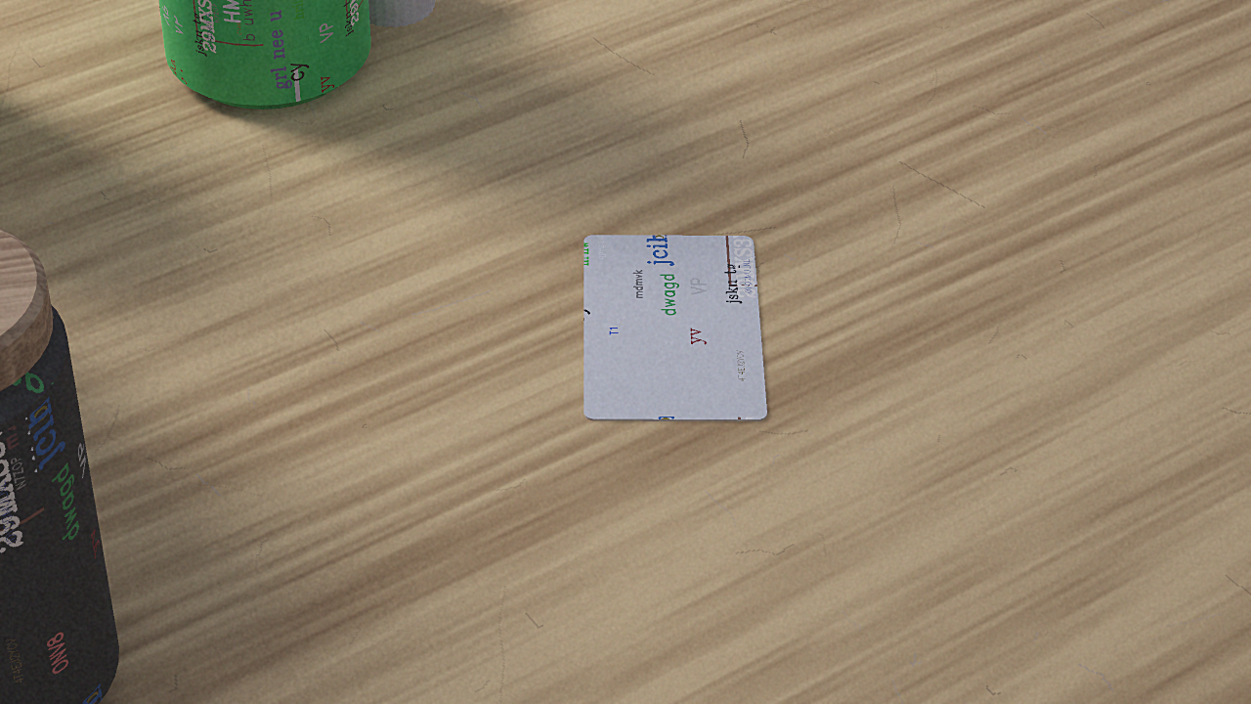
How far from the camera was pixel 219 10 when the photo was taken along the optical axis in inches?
32.99

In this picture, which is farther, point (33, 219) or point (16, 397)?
point (33, 219)

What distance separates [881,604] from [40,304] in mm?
247

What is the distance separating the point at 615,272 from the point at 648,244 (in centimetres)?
1.7

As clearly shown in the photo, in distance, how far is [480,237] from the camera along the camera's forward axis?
2.692ft

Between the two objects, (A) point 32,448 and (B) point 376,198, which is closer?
(A) point 32,448

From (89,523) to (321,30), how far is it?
26.4cm

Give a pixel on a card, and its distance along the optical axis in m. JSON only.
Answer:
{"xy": [671, 330], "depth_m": 0.787}

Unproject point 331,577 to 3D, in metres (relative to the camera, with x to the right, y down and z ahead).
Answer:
(-0.081, 0.062, 0.708)

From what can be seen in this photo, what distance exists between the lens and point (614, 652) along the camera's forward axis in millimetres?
689

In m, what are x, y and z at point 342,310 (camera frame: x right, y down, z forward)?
(-0.087, -0.013, 0.792)

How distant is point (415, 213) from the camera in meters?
0.829

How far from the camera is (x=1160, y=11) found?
0.923m

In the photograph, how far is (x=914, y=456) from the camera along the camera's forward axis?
29.46 inches

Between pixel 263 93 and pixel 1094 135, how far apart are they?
0.279 metres

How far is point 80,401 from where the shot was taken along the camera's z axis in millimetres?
760

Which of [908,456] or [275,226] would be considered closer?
[908,456]

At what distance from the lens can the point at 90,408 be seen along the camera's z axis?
2.485 feet
